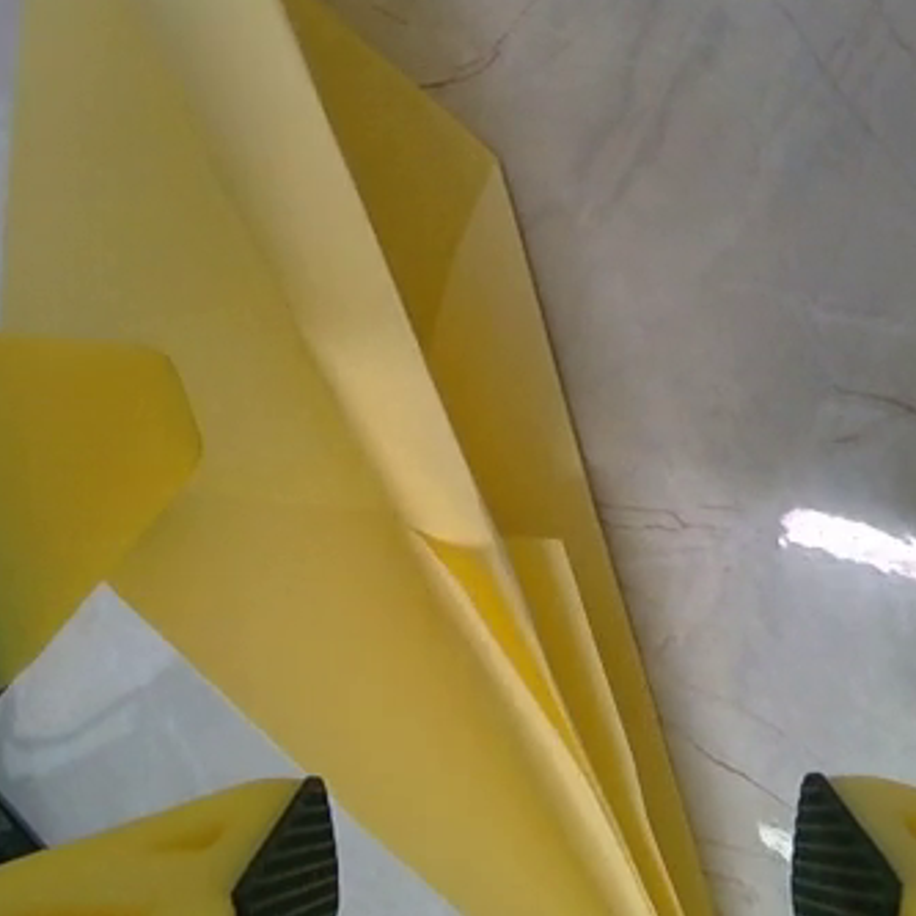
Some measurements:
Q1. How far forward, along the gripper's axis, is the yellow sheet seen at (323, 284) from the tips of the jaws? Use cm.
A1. 6 cm

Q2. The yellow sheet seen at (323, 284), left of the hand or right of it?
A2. left

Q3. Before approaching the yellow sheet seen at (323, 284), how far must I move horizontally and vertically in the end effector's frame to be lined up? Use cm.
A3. 3 cm left and 3 cm up

